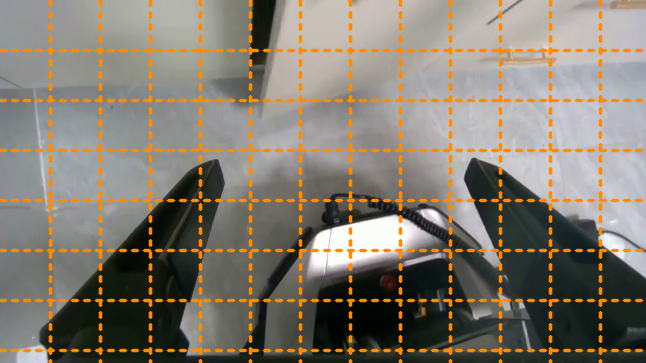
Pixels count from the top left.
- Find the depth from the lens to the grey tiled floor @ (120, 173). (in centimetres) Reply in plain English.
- 68.6cm.
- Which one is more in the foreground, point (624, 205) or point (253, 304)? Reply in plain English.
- The closer one is point (253, 304).
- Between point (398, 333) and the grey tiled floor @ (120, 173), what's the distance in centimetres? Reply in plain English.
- It's about 62.6cm.
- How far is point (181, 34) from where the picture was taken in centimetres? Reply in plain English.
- It's 44.2cm away.
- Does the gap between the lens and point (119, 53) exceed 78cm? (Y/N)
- N.
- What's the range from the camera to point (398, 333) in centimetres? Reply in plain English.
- Roughly 54.2cm from the viewpoint.
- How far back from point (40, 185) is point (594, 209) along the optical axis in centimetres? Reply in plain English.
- Roughly 38.0cm farther from the camera.
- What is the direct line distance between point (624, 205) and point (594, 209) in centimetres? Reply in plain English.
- Roughly 12.0cm.
